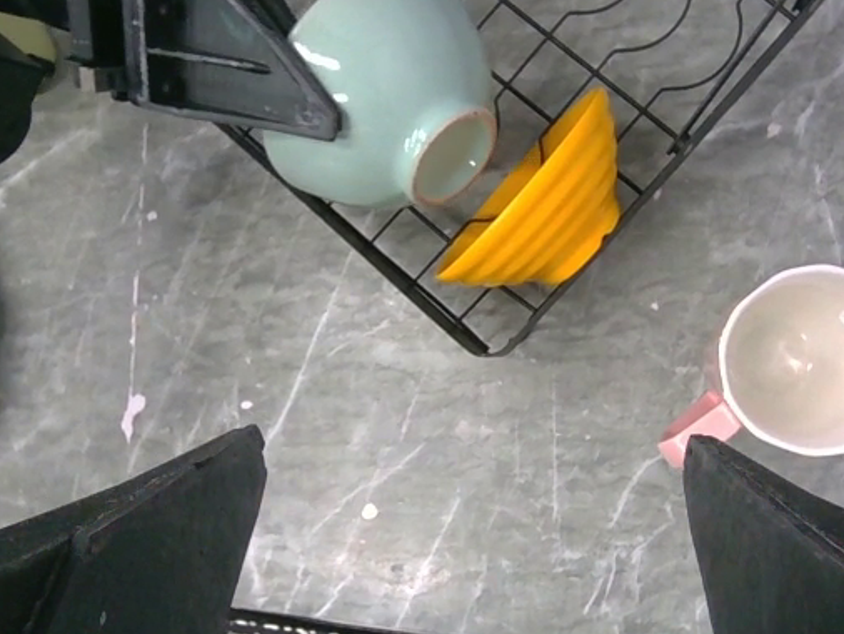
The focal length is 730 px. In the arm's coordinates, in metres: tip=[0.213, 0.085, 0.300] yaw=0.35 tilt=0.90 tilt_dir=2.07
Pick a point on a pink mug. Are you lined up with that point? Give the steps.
Pink mug: at (814, 351)
Where the gripper would land if it went straight down: (579, 392)
Error right in the image ≈ 0.129 m
Error up in the image ≈ 0.024 m
Image right, in the arm's axes = (cos(yaw), sin(yaw)) = (cos(0.35), sin(0.35)) = (0.939, 0.343)
Image up, in the arm's axes = (-sin(yaw), cos(yaw)) = (-0.343, 0.939)
Move = error right · image right + error up · image up = 0.129 · (0.939, 0.343) + 0.024 · (-0.343, 0.939) = (0.113, 0.067) m
Target = tip + move = (0.213, 0.085) + (0.113, 0.067) = (0.326, 0.152) m
Distance to move = √(0.113² + 0.067²) = 0.131 m
Lined up (within 0.02 m)? 0.131 ≥ 0.02, so no
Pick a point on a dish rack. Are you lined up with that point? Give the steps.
Dish rack: at (736, 4)
Where the gripper would land if it went straight down: (579, 392)
Error right in the image ≈ 0.093 m
Error up in the image ≈ 0.229 m
Image right, in the arm's axes = (cos(yaw), sin(yaw)) = (cos(0.35), sin(0.35)) = (0.939, 0.343)
Image up, in the arm's axes = (-sin(yaw), cos(yaw)) = (-0.343, 0.939)
Move = error right · image right + error up · image up = 0.093 · (0.939, 0.343) + 0.229 · (-0.343, 0.939) = (0.009, 0.247) m
Target = tip + move = (0.213, 0.085) + (0.009, 0.247) = (0.222, 0.332) m
Distance to move = √(0.009² + 0.247²) = 0.247 m
Lined up (within 0.02 m)? 0.247 ≥ 0.02, so no
